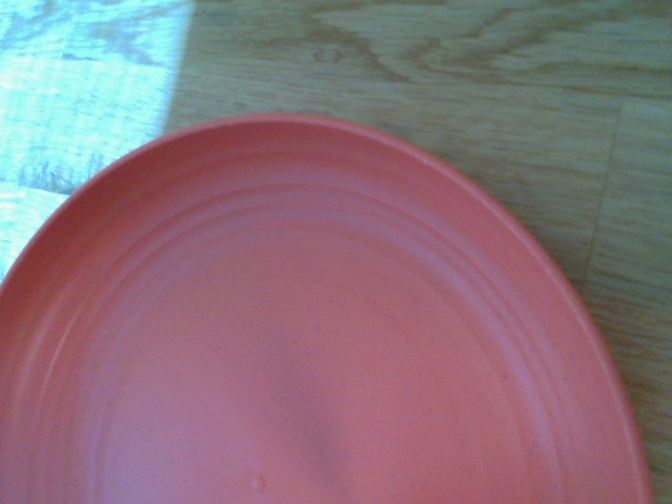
Give a pixel on the coral-red plate, and its distance along the optical axis in cm.
315,336, 18.8 cm
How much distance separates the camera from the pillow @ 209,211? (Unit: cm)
No pillow in view, so I can't say.
between the spot at 629,186 and the spot at 114,266 which is further from camera
the spot at 114,266
